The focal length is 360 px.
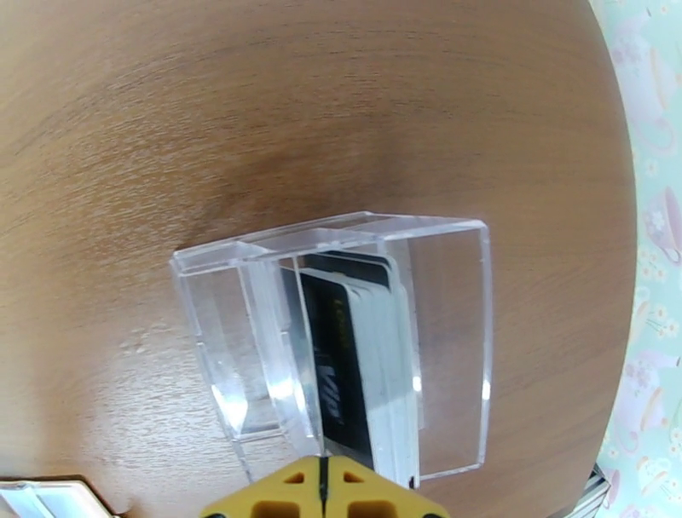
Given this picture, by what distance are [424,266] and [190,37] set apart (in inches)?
6.48

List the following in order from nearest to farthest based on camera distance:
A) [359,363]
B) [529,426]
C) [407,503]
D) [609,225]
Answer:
1. [407,503]
2. [359,363]
3. [609,225]
4. [529,426]

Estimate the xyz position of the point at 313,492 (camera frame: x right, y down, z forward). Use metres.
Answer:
(-0.005, 0.046, 0.069)

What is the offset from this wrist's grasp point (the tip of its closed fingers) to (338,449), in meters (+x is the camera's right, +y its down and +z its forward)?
(-0.001, 0.006, 0.022)

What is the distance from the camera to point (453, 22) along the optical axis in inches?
5.68

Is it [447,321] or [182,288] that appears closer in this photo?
[182,288]

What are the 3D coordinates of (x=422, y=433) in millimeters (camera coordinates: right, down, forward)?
(54, 90, 200)

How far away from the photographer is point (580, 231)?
185mm

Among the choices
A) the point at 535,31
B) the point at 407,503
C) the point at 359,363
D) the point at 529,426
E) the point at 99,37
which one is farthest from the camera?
the point at 529,426

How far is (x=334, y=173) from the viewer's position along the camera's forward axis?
158mm

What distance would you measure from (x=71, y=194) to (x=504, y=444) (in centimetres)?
31.1

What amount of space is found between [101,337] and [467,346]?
0.201 m

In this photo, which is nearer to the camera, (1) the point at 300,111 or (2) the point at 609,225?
(1) the point at 300,111

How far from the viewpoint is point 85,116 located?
0.131 m

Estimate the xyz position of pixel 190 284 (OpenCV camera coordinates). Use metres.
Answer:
(-0.067, 0.000, 0.160)

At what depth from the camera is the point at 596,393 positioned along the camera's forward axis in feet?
0.738

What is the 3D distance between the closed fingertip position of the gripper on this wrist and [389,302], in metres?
0.046

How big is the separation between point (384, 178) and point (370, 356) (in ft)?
0.315

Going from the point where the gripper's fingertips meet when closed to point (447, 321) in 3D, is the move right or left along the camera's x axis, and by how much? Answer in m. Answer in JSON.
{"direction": "right", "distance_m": 0.058}

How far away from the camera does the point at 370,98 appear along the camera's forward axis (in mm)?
151

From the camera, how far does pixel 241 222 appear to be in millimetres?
157

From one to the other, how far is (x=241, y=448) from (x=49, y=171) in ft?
0.618

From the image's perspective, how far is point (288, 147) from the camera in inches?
5.99

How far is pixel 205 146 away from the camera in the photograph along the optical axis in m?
0.146

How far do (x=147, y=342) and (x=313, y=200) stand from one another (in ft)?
0.356

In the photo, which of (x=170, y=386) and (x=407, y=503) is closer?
(x=407, y=503)

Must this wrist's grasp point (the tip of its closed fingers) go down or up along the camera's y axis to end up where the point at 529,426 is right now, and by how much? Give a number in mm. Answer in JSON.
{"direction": "down", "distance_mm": 55}
